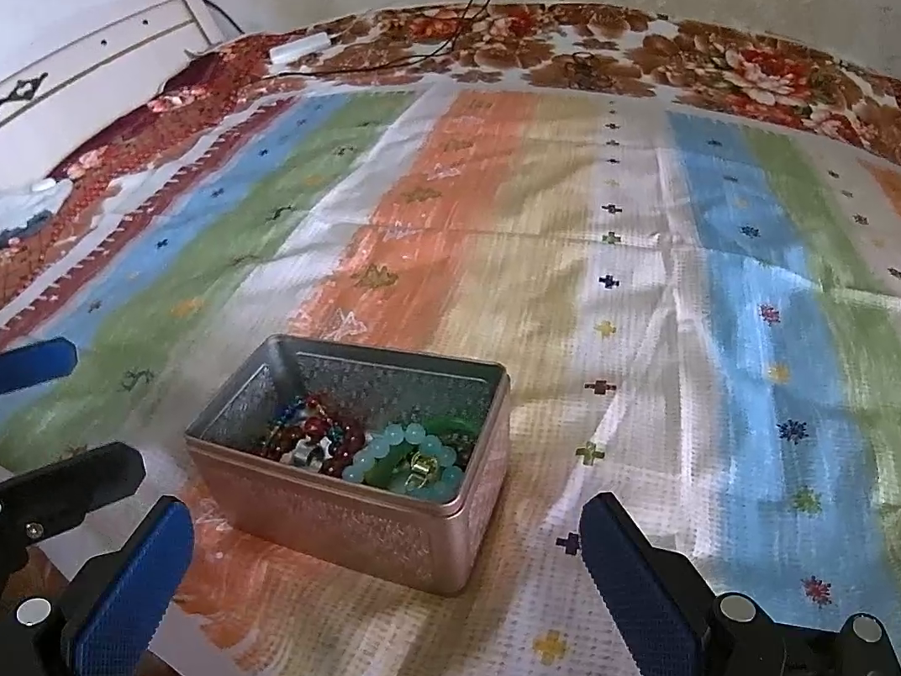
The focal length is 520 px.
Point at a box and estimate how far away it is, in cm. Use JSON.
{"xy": [418, 543], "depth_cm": 20.3}
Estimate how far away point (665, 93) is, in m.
0.67
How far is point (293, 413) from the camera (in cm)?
32.0
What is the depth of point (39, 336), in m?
0.44
